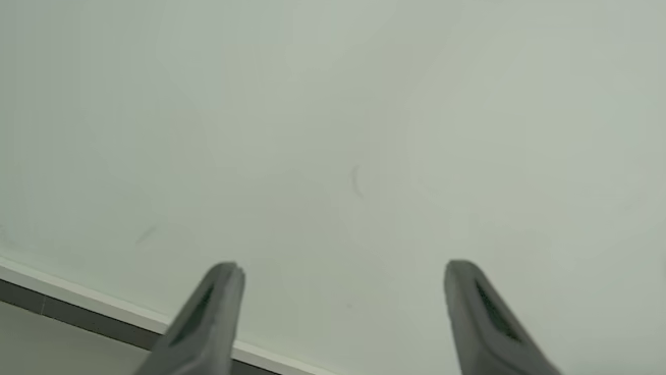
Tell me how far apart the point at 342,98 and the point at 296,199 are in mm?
133

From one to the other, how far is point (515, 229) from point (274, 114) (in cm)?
32.6

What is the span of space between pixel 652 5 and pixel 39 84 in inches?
25.34

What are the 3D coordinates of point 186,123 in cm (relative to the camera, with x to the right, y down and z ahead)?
(-16.3, -7.1, 56.3)

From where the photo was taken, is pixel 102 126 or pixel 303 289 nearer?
pixel 102 126

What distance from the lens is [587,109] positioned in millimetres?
552

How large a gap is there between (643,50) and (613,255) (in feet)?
0.839

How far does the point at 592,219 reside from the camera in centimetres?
60.9

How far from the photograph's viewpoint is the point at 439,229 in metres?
0.617

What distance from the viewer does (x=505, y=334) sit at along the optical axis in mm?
82

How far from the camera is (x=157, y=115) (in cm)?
55.9

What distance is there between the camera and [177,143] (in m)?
0.572

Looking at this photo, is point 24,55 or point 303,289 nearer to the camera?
point 24,55

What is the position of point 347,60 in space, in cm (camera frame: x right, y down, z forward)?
(1.6, -13.2, 53.3)

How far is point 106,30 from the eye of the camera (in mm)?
522

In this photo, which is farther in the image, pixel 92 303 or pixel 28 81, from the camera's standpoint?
pixel 92 303

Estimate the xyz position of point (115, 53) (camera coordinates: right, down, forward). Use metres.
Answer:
(-0.228, -0.140, 0.531)

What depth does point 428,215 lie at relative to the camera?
24.00 inches

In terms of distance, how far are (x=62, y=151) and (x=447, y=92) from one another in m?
0.442

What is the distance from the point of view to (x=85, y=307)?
0.661 m

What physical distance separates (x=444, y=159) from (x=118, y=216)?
40.2cm
